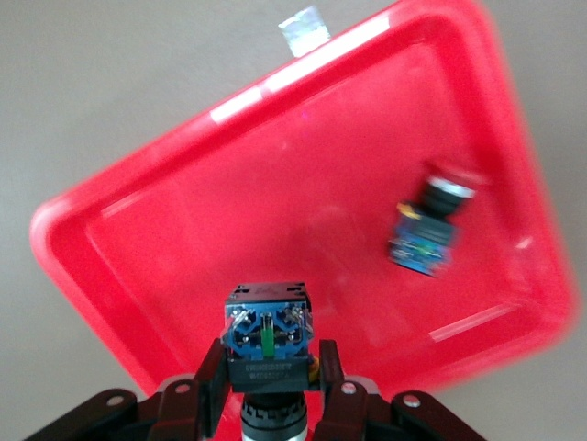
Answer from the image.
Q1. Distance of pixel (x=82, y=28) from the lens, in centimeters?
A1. about 22.7 centimeters

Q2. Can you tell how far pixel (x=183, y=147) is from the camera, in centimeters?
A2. about 22.6 centimeters

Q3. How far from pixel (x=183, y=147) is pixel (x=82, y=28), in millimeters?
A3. about 102 millimeters

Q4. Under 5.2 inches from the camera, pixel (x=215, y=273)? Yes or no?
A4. no

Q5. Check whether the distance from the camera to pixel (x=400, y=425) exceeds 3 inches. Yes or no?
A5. yes

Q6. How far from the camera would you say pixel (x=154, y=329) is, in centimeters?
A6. about 29.6 centimeters

